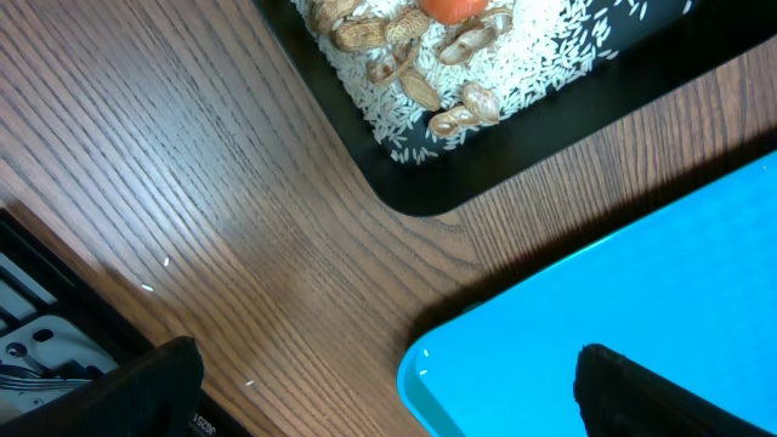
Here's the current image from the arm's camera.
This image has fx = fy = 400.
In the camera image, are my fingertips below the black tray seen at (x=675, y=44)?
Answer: Yes
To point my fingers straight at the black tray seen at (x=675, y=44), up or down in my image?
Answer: Up
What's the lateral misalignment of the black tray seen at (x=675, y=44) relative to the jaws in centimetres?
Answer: Right: 12.7 cm
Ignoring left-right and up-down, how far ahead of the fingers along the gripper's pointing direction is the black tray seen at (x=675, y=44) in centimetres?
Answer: 11.9 cm
